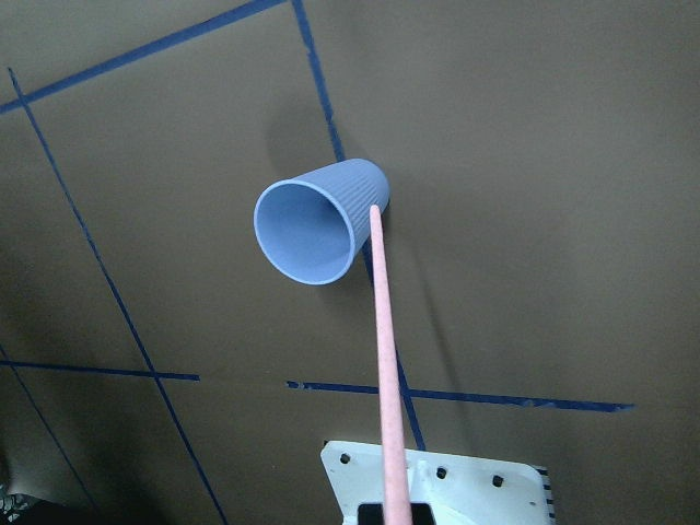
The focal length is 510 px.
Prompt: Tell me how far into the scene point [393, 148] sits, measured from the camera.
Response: 42.8 cm

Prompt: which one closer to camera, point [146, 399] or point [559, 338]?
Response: point [559, 338]

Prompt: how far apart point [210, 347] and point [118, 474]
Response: 48.8 cm

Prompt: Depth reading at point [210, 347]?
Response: 65.8 cm

